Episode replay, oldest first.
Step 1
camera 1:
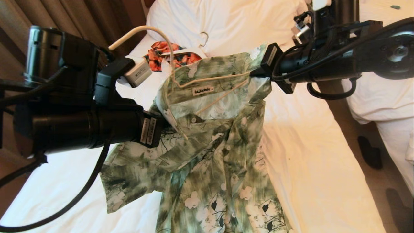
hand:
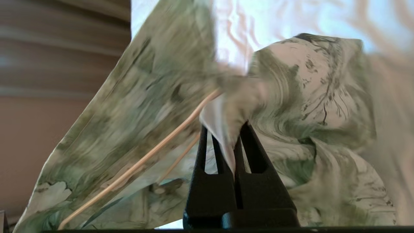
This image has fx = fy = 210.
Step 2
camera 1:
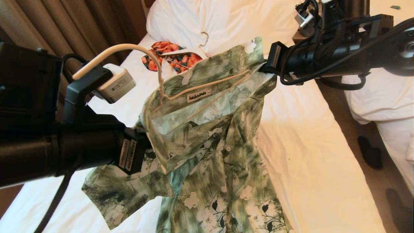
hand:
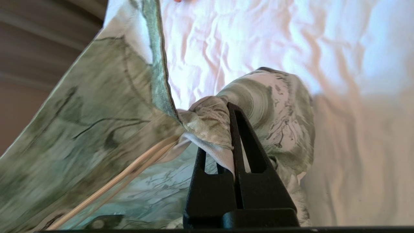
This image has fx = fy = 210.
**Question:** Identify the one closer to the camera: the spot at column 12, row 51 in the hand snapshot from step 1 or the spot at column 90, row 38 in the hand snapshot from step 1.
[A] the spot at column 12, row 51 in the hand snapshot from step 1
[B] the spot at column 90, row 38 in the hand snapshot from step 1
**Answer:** [A] the spot at column 12, row 51 in the hand snapshot from step 1

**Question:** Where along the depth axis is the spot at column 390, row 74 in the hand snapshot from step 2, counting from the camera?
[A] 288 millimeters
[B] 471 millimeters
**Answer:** [A] 288 millimeters

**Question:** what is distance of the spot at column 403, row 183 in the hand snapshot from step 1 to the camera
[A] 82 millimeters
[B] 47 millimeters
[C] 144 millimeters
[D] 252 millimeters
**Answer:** [D] 252 millimeters

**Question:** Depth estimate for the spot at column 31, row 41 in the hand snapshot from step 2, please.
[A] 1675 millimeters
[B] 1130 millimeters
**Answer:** [B] 1130 millimeters

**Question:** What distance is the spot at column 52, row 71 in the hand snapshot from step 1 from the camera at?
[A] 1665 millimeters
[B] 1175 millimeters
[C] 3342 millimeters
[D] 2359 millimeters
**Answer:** [B] 1175 millimeters

